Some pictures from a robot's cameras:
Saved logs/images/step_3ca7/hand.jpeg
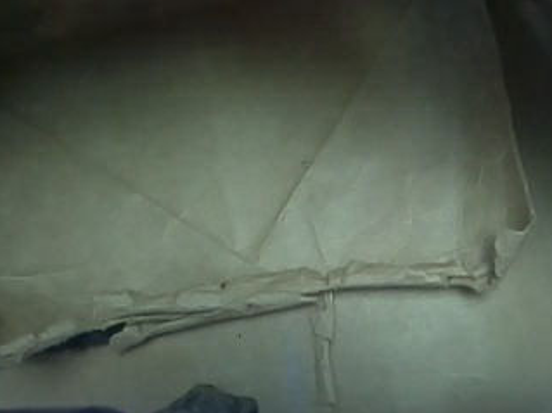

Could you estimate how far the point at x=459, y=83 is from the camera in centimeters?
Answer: Approx. 14.2 cm.
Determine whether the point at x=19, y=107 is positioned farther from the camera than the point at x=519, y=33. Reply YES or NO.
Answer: YES.
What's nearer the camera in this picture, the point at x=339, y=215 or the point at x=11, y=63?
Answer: The point at x=339, y=215.
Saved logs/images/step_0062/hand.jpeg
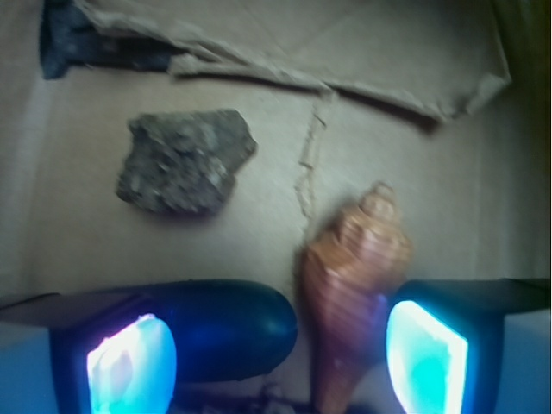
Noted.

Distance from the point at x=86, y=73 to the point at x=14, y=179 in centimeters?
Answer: Approx. 4.6 cm.
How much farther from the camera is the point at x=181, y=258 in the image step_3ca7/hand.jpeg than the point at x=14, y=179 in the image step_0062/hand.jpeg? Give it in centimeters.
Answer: 5.5 cm.
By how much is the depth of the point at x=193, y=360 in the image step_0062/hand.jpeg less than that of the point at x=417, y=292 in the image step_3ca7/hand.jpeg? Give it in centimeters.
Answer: 5.7 cm.
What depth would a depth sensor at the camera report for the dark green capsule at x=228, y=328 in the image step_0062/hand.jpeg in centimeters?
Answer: Approx. 8.0 cm.
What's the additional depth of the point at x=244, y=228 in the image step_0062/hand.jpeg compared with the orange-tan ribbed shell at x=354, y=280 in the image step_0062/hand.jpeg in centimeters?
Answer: Approx. 2.1 cm.
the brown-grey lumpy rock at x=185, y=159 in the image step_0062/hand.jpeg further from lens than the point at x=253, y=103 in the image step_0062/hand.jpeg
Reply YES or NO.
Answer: NO.
